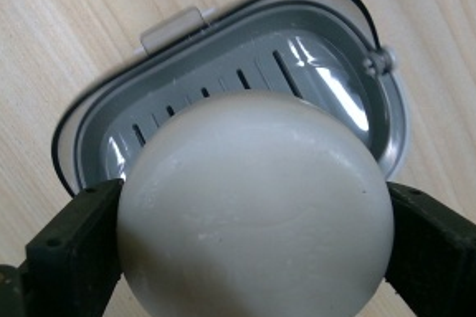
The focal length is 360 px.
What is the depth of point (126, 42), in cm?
16.9
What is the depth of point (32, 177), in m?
0.185
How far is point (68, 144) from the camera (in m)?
0.165
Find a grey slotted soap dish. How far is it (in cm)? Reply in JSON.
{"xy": [293, 45], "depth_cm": 16.3}
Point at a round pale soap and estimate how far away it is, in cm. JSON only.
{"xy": [257, 223], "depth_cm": 7.6}
